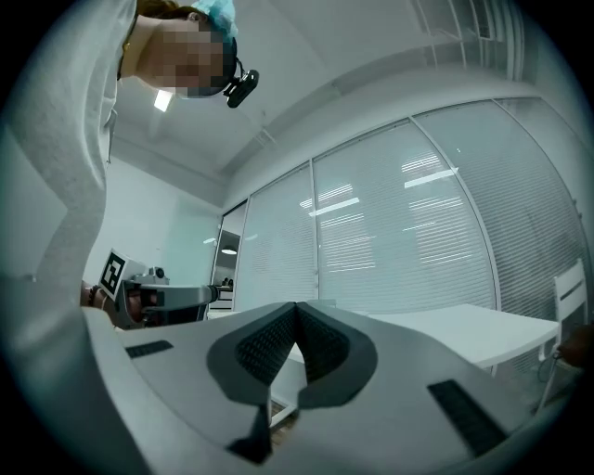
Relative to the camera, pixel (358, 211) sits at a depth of 95.7 centimeters.
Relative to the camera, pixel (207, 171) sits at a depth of 260.0 centimeters.
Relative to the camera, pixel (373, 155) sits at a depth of 101.0 centimeters.
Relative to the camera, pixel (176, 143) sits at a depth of 211.7 centimeters.
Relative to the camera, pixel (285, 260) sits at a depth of 122.2 centimeters.
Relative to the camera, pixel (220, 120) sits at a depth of 188.9 centimeters.
